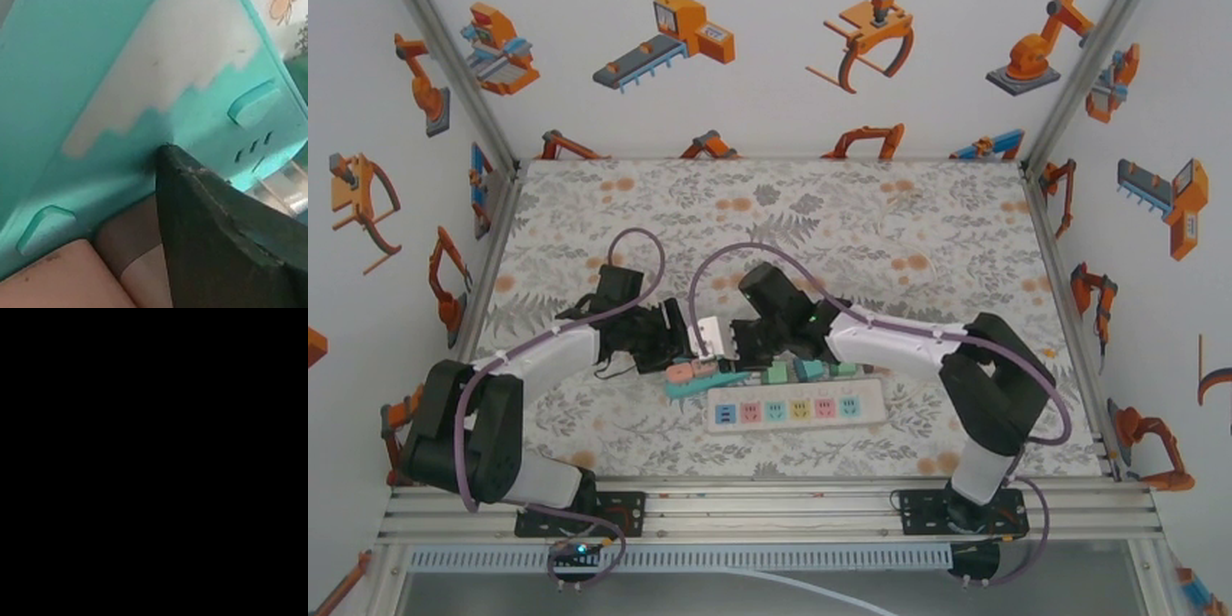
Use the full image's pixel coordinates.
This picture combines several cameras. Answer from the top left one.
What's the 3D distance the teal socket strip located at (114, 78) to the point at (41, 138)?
1.9 cm
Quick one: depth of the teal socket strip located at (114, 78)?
11.5 cm
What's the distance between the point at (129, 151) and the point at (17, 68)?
3.4 cm
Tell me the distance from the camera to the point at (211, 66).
13.7 cm
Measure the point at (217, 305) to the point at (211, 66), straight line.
5.7 cm
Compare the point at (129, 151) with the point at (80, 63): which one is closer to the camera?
the point at (80, 63)
